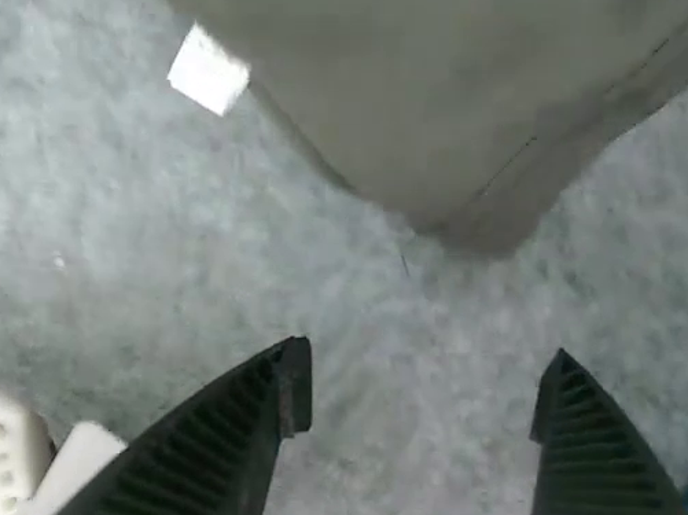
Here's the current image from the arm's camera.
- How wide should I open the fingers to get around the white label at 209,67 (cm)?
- Approx. 1.7 cm.
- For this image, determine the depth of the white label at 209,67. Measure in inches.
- Approx. 5.8 in.
